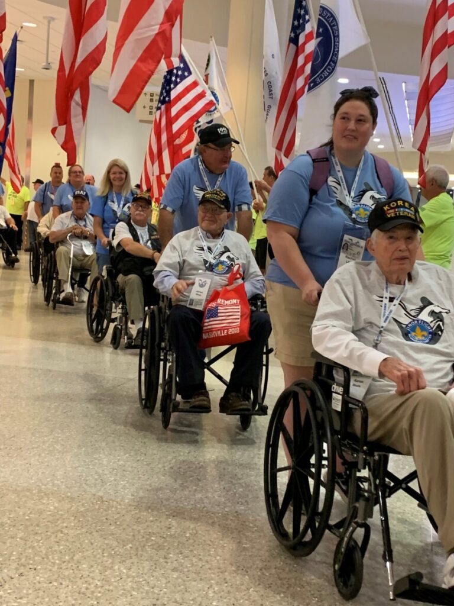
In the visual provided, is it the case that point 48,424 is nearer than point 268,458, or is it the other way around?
point 268,458

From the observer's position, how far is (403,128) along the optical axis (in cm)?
1958

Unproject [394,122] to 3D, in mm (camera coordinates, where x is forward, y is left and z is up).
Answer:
(18125, -4572, 4910)

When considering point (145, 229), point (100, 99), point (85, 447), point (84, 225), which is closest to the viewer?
point (85, 447)

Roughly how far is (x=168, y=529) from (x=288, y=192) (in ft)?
4.09

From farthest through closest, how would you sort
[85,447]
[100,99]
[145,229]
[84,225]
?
1. [100,99]
2. [84,225]
3. [145,229]
4. [85,447]

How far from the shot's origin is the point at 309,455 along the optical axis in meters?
2.20

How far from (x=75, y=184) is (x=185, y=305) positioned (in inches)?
192

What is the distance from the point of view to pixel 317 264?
245 cm

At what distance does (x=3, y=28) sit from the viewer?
14.0 ft

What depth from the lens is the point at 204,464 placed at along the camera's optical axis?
9.62 ft

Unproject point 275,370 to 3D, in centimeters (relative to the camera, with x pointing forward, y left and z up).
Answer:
(513, -38, -52)

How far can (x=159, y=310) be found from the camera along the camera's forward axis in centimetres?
357

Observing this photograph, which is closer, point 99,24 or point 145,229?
point 99,24

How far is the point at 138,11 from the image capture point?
4.19 metres

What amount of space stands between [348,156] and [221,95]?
445 centimetres

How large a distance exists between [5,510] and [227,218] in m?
1.86

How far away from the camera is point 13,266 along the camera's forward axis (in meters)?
11.8

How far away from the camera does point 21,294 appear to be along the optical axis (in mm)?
8180

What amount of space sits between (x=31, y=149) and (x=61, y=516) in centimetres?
1597

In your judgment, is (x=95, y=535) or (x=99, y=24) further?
(x=99, y=24)

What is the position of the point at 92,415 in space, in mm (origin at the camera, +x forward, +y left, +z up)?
(3545, 717, -598)

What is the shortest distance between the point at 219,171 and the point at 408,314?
200cm
